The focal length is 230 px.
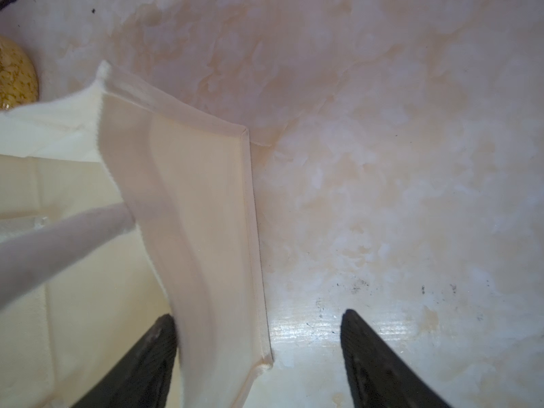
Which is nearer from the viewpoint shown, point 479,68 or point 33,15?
point 479,68

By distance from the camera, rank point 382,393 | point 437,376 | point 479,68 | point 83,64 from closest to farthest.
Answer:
1. point 382,393
2. point 479,68
3. point 437,376
4. point 83,64

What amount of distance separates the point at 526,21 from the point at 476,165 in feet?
0.341

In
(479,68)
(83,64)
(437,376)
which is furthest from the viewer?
(83,64)

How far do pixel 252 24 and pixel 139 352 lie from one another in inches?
10.47

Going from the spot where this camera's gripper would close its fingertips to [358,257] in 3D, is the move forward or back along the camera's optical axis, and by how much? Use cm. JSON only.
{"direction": "forward", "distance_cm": 12.3}

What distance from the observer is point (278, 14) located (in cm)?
22.1

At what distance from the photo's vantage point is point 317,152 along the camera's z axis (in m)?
0.222

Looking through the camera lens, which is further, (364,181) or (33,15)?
(33,15)

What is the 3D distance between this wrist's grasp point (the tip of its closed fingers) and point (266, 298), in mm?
153

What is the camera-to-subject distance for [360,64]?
20.8 cm

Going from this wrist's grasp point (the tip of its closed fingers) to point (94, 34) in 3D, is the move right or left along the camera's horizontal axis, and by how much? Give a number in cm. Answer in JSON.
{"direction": "left", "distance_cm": 22.2}

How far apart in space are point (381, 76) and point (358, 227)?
0.127 m

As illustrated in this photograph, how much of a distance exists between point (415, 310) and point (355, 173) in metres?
0.124

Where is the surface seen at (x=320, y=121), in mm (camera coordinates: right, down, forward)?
(45, -74, 219)

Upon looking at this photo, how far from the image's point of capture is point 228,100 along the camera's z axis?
238mm

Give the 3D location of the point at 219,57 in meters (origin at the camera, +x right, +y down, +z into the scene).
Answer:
(-0.057, -0.146, 0.238)

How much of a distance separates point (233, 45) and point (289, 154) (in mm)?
124

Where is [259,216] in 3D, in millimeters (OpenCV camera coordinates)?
(-14, 12, 239)

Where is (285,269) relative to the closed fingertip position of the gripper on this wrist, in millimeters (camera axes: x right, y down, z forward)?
(18, 14, 140)

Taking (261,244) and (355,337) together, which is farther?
(261,244)

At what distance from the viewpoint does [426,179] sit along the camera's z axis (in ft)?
0.668

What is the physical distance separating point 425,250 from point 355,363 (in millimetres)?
154

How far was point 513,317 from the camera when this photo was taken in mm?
197

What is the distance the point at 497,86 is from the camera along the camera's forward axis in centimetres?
18.8

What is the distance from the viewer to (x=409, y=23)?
0.198 m

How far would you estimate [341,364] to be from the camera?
230 mm
